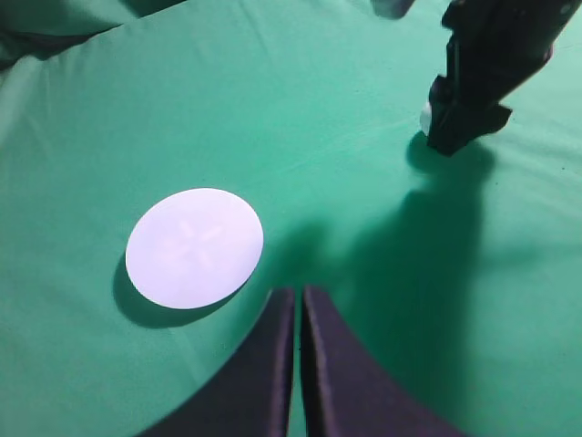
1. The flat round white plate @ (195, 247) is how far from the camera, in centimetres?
It's roughly 38.6 cm from the lens.
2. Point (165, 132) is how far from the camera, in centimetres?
It's roughly 48.4 cm from the lens.
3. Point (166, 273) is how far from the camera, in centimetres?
It's roughly 37.5 cm from the lens.
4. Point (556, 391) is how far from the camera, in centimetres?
It's roughly 28.2 cm from the lens.
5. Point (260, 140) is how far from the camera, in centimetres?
It's roughly 44.9 cm from the lens.
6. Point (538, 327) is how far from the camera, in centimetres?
It's roughly 30.3 cm from the lens.
